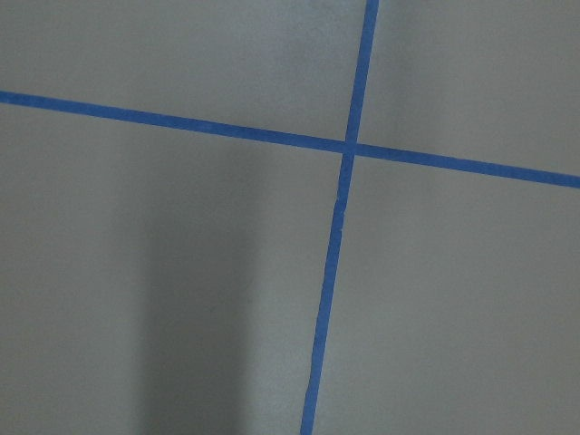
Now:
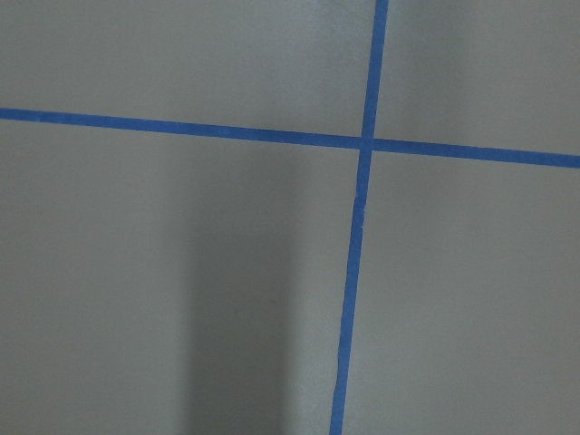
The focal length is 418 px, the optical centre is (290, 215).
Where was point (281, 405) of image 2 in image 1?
[253, 405]
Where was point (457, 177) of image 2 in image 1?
[434, 185]
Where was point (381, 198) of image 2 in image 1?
[361, 202]
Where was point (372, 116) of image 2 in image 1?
[357, 121]
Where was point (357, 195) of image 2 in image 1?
[338, 198]
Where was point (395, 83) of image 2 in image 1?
[380, 91]
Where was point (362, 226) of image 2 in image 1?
[341, 229]
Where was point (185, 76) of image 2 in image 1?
[169, 67]
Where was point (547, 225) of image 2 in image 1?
[514, 235]
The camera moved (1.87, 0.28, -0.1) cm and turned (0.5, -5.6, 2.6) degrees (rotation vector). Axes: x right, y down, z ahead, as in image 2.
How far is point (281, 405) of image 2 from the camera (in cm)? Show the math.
Same point in image 1: (253, 405)
Lens distortion: small
With the camera's turn undone = (253, 405) rotated by (-0.5, 5.6, -2.6) degrees = (303, 409)
Parallax in x = 303 - 281 = 22 px
Pixels from centre = 303 - 290 = 13 px
Depth = (focal length * move right - pixels from centre * move ahead) / parallax = (418 * 1.87 - 13 * (-0.1)) / 22 = (781.66 - (-1.3)) / 22 = 782.96 / 22 = 35.6 cm
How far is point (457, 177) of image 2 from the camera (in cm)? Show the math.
Same point in image 1: (434, 185)
Lens distortion: small
With the camera's turn undone = (434, 185) rotated by (-0.5, 5.6, -2.6) degrees = (480, 180)
Parallax in x = 480 - 457 = 23 px
Pixels from centre = 480 - 290 = 190 px
Depth = (focal length * move right - pixels from centre * move ahead) / parallax = (418 * 1.87 - 190 * (-0.1)) / 23 = (781.66 - (-19)) / 23 = 800.66 / 23 = 34.8 cm
